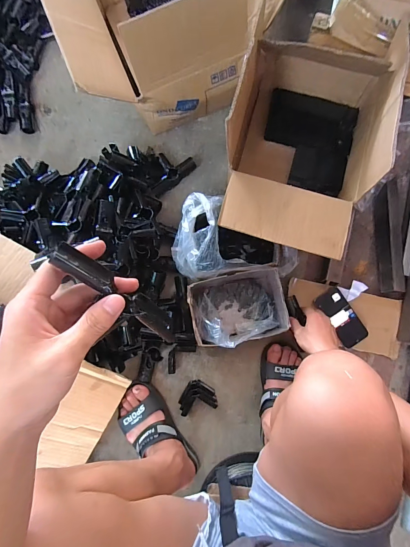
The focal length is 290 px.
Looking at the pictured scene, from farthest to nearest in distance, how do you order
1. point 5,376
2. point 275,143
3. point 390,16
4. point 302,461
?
1. point 275,143
2. point 390,16
3. point 302,461
4. point 5,376

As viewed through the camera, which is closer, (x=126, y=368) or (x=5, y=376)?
(x=5, y=376)

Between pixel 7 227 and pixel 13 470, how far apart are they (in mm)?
595

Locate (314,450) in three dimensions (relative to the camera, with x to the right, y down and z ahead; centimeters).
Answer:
(10.9, 17.7, 27.5)

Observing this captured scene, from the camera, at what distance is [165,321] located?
659 millimetres

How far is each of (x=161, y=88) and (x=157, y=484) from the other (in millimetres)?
812

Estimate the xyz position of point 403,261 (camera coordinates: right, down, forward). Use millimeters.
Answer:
(493, -26, 710)

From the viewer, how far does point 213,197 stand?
667 millimetres

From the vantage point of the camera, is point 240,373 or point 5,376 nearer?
point 5,376

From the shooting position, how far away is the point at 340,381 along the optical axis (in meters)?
0.280

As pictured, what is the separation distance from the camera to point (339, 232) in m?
0.595

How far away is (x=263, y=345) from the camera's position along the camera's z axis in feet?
2.261

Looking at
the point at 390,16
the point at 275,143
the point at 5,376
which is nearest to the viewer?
the point at 5,376

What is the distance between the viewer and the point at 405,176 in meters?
0.772

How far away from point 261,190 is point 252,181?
0.027 meters

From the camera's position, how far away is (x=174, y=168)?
0.770 meters

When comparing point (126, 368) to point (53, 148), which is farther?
point (53, 148)

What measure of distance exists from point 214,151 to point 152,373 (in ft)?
1.953

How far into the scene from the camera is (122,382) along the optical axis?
24.44 inches

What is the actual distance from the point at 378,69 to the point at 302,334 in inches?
21.63

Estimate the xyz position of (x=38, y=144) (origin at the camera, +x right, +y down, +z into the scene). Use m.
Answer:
(-0.450, -0.344, 0.838)

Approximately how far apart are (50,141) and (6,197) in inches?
7.85

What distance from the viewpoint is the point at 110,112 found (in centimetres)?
82.8
